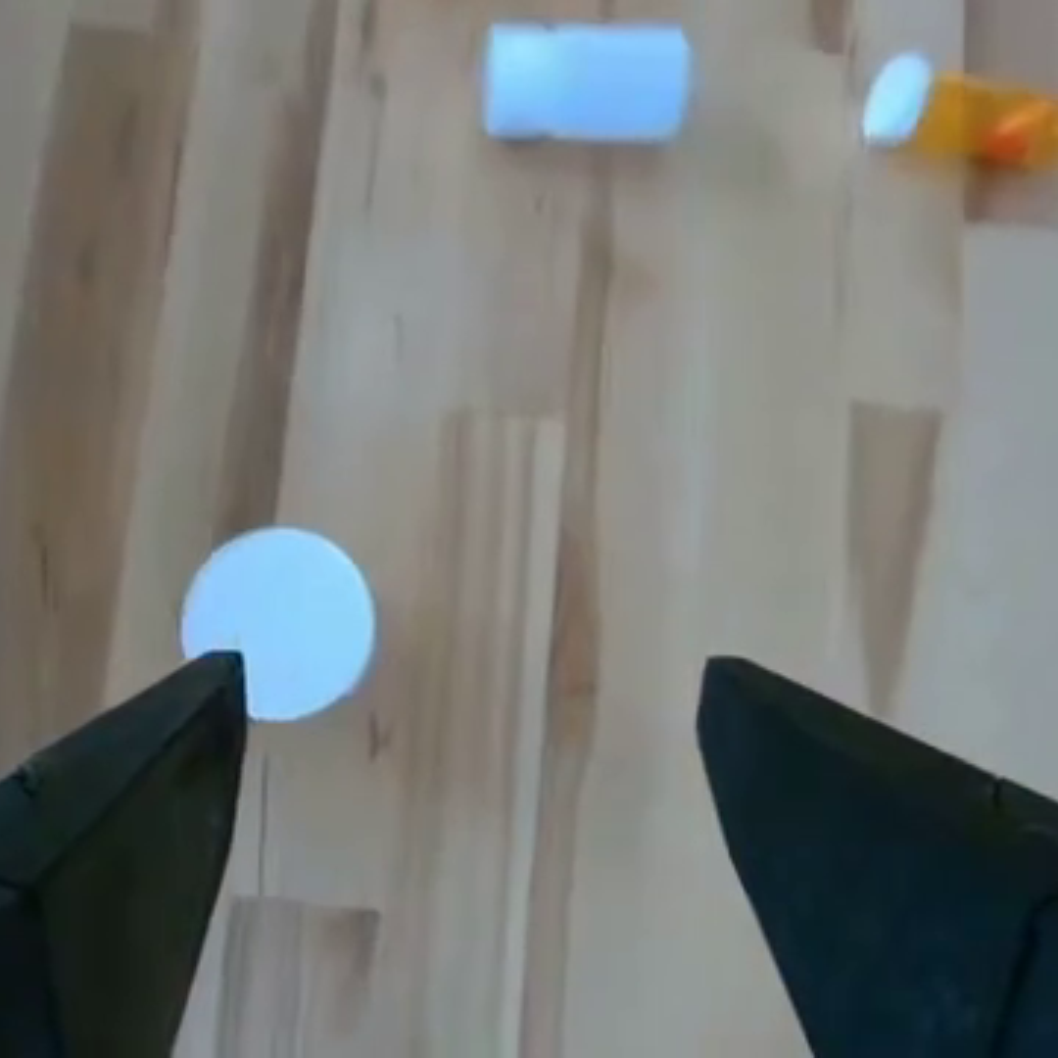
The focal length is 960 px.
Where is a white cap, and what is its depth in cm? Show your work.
Position in the image: (277, 601)
Endpoints: (213, 557), (354, 685)
Size in the image = √((354 − 213)² + (685 − 557)²) = 190 px
Real size ≈ 4.5 cm
Distance = focal length × real size / size in the image = 960 × 4.5 / 190 = 22.7 cm
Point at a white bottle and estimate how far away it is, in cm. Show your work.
Position in the image: (586, 83)
Endpoints: (486, 83), (689, 83)
Size in the image = 689 − 486 = 203 px
Real size ≈ 6.3 cm
Distance = focal length × real size / size in the image = 960 × 6.3 / 203 = 29.8 cm
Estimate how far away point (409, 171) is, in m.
0.313
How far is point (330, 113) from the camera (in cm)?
31.4
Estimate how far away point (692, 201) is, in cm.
31.9
